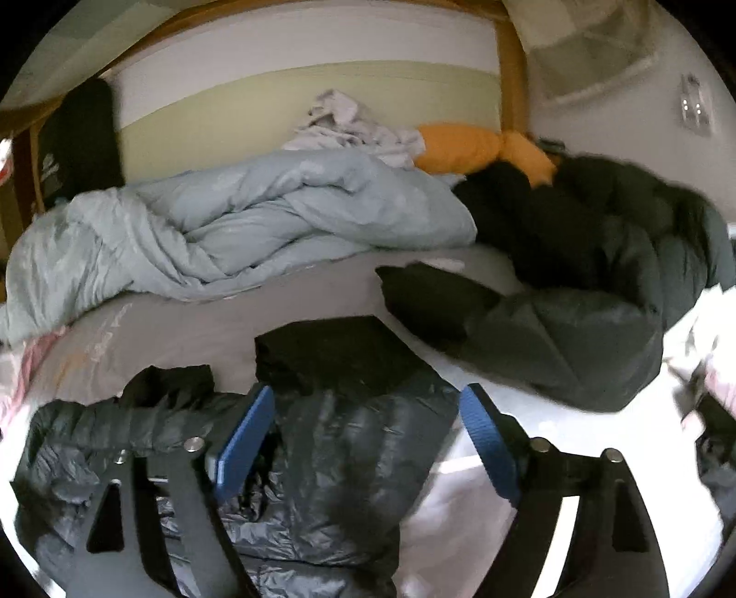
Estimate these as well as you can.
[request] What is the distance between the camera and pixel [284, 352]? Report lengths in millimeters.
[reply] 345 mm
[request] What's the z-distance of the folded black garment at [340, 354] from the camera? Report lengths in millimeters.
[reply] 335 mm
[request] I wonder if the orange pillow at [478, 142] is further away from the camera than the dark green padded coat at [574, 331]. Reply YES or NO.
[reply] YES
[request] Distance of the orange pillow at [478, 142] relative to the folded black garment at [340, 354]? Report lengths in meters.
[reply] 0.776 m
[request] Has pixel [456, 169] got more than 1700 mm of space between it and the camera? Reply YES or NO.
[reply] NO
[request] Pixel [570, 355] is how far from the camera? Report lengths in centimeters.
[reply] 20.8 cm
